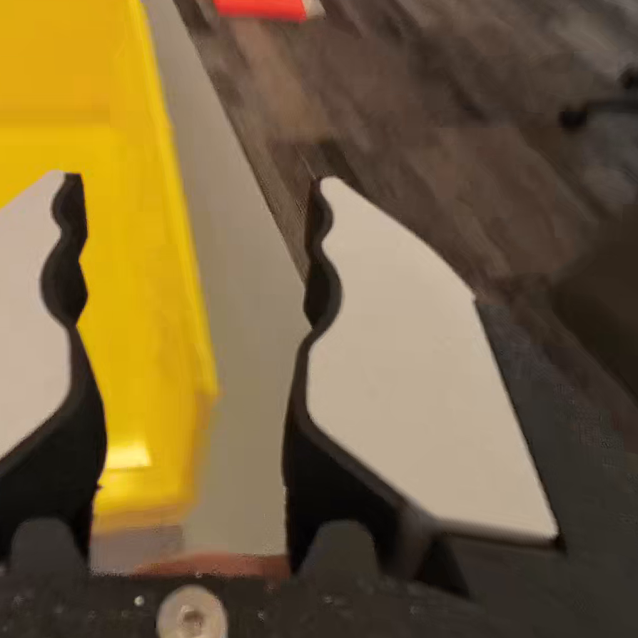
How much farther than the spot at pixel (463, 345) is the spot at pixel (178, 197) from the camera? Use a full sentence. -> Measured from the camera, the spot at pixel (178, 197) sits behind the spot at pixel (463, 345) by 128mm.
How much farther than the spot at pixel (277, 373) is the spot at pixel (543, 145) from the camera? Use a full sentence. -> Measured from the camera, the spot at pixel (543, 145) sits behind the spot at pixel (277, 373) by 1398mm.
What distance is the spot at pixel (376, 518) from the camera at? Use a full sentence. -> The camera is separated from the spot at pixel (376, 518) by 73mm.
Estimate the camera's range to the spot at pixel (413, 370). Use a full sentence. -> Seen from the camera, the spot at pixel (413, 370) lies at a depth of 85mm.
Estimate how far the spot at pixel (277, 373) lies from the spot at pixel (463, 345) in the physical scene. Use a full sentence. -> The spot at pixel (463, 345) and the spot at pixel (277, 373) sit about 224mm from each other.
What's the z-distance of the spot at pixel (393, 347) from the camera? Use a full sentence. -> Along the camera's viewing axis, the spot at pixel (393, 347) is 87mm out.
